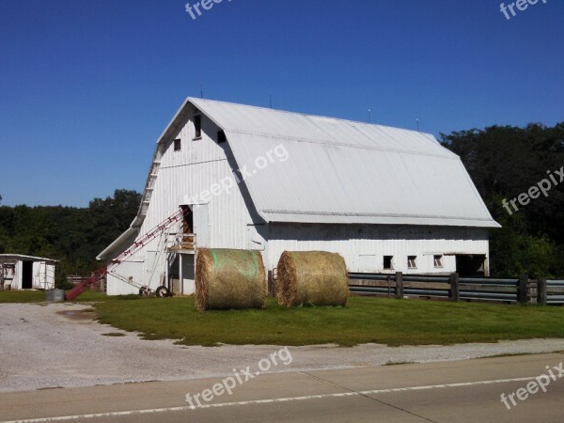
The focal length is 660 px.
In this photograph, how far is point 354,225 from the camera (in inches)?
1309

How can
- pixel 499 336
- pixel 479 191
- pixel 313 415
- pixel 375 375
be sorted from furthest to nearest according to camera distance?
pixel 479 191 > pixel 499 336 > pixel 375 375 > pixel 313 415

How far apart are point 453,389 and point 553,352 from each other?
4.79 meters

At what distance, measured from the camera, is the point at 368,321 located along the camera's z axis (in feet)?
65.4

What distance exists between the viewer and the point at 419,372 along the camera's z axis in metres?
11.8

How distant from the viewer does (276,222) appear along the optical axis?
98.7 feet

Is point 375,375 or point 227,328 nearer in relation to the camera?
point 375,375

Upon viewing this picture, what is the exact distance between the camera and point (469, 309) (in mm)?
23382

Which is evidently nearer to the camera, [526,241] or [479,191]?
[526,241]

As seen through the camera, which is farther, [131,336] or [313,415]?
[131,336]

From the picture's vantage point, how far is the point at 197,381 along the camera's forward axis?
10984mm

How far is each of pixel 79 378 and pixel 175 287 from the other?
2424 centimetres

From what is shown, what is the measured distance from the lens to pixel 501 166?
203 feet

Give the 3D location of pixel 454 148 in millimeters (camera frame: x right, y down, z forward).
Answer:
(18069, -6554, 70315)

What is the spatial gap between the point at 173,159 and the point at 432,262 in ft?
50.8

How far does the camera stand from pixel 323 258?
23890 millimetres

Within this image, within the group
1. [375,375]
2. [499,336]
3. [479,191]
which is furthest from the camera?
[479,191]

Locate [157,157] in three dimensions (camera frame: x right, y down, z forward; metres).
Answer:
(-7.04, -3.05, 37.35)

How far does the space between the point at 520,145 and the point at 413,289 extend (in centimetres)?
4123

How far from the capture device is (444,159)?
1684 inches

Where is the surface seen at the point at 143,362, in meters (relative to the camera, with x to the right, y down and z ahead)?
(-2.68, 2.92, 12.77)

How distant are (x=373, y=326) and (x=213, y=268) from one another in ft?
19.5

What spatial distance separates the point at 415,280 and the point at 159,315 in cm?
1184
